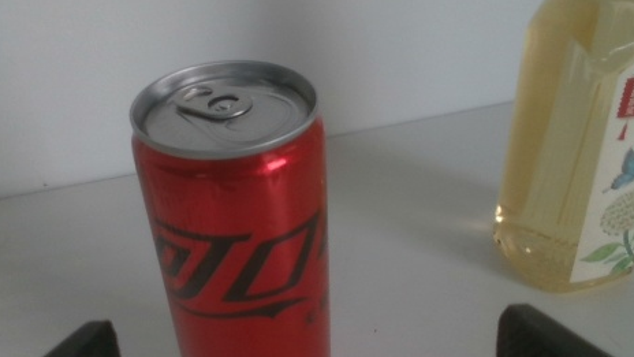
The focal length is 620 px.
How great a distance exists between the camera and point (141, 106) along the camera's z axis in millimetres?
174

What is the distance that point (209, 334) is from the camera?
19.2cm

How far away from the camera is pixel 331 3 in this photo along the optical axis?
40.2cm

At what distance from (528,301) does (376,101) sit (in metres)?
0.192

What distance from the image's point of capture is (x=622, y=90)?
248 millimetres

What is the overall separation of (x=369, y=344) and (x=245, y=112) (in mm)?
161

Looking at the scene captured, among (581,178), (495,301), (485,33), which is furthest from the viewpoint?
(485,33)

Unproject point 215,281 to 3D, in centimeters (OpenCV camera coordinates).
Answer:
(-2.9, 2.9, 17.6)

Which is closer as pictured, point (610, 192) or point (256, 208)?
point (256, 208)

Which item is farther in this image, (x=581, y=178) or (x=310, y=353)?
(x=581, y=178)

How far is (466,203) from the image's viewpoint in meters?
0.386

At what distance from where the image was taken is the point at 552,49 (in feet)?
0.855

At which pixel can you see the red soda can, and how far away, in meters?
(235, 249), 0.168 meters

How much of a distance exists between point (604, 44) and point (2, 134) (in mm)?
340

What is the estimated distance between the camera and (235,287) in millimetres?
177

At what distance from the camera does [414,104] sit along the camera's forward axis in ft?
1.525

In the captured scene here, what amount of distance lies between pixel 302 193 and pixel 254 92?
3.4 cm

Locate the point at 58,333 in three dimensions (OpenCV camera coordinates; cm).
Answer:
(-12.8, 7.7, 30.1)
